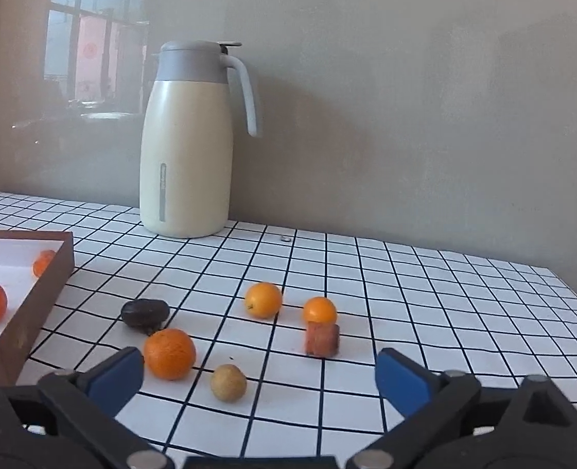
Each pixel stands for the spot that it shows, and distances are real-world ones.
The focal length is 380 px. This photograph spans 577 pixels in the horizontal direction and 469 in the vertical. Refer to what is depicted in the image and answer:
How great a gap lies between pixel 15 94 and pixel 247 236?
1.896ft

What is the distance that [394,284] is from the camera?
0.464 m

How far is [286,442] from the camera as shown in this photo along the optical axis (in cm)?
22.2

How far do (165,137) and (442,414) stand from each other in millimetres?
475

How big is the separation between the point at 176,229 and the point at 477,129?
19.41 inches

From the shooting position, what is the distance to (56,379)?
75mm

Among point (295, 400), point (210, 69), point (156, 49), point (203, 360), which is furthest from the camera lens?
point (156, 49)

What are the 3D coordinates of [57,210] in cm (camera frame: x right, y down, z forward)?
(-39.2, -4.6, 56.9)

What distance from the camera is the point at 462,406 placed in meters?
0.072

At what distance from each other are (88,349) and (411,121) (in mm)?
536

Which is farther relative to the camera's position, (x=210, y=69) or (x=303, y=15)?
(x=303, y=15)

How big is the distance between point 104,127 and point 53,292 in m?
0.396

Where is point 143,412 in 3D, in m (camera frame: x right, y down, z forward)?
(-0.097, 0.119, 0.226)

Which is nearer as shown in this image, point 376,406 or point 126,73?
point 376,406

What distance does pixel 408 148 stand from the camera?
0.579m

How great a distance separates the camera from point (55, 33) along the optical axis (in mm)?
561

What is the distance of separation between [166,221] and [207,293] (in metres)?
0.161

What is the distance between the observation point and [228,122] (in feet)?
1.662

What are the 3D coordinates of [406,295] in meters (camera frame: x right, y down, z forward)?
(0.142, 0.071, 0.440)

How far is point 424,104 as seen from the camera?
55.5 centimetres

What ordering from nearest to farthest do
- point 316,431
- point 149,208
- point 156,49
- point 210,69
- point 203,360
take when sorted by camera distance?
point 316,431
point 203,360
point 210,69
point 149,208
point 156,49

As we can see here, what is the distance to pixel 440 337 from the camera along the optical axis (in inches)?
14.19
